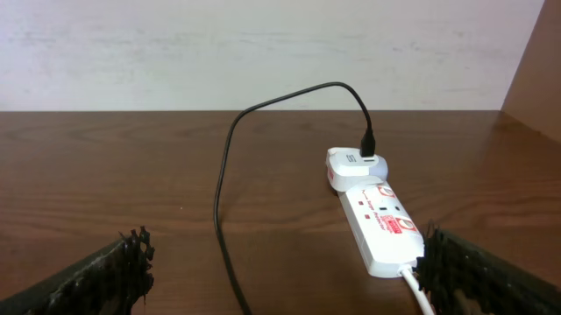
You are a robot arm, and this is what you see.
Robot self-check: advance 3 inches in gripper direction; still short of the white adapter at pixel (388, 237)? yes
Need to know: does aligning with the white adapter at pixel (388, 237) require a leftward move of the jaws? no
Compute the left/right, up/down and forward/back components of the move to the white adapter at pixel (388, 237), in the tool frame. 4.3 inches right; 4.8 inches down; 6.0 inches forward
